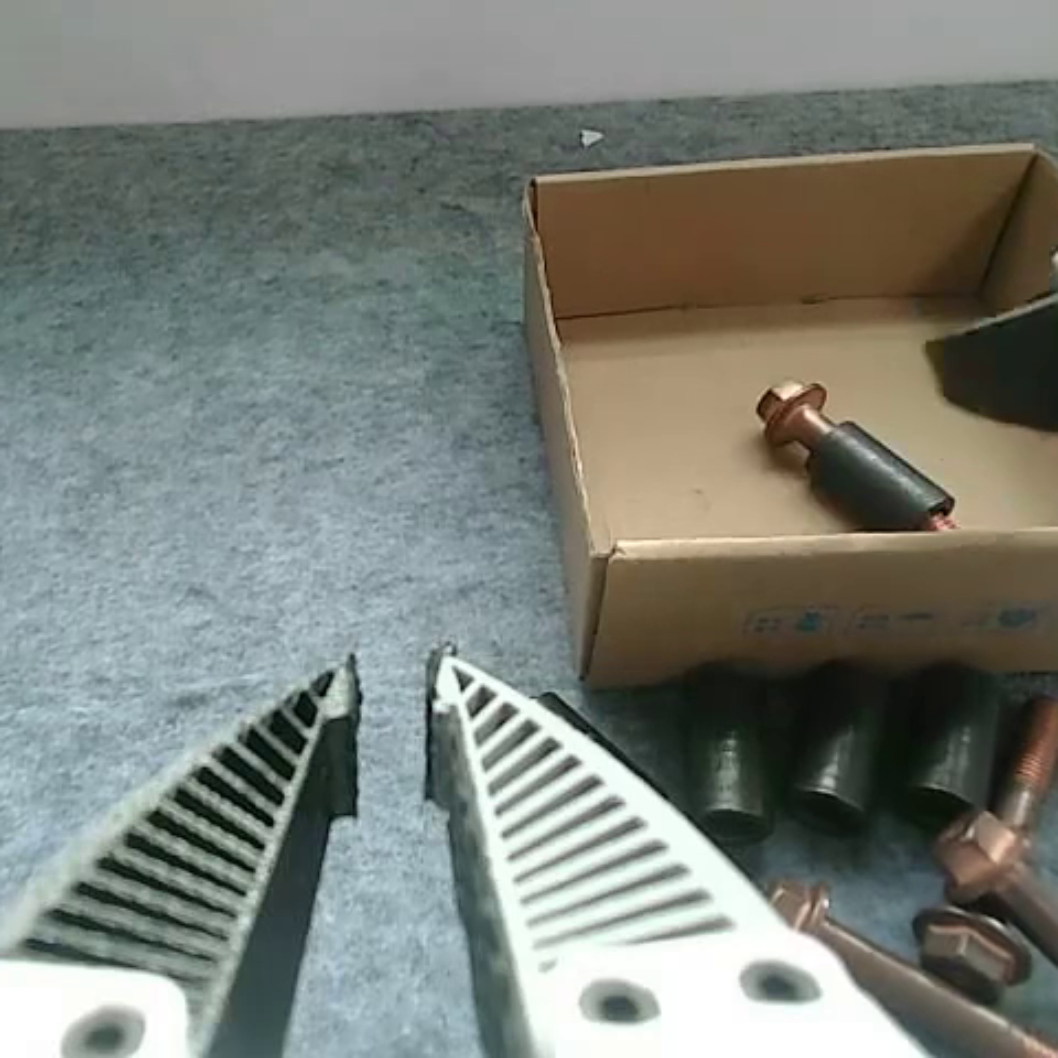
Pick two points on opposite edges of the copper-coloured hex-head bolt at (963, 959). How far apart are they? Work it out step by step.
Actual span ~ 1.4 cm
Opposite edges: (950, 982), (989, 918)
Span in pixels = sqrt((989 - 950)**2 + (982 - 918)**2) = 75 px
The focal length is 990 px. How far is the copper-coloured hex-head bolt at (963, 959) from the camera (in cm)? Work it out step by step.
Distance = focal length * actual span / span in pixels = 990 * 1.4 / 75 = 18.5 cm
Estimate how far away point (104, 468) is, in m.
0.303
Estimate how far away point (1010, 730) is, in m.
0.227
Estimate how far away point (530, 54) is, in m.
0.421
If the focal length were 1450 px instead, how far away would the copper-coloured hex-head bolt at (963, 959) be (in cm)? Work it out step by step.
Distance = focal length * actual span / span in pixels = 1450 * 1.4 / 75 = 27.1 cm
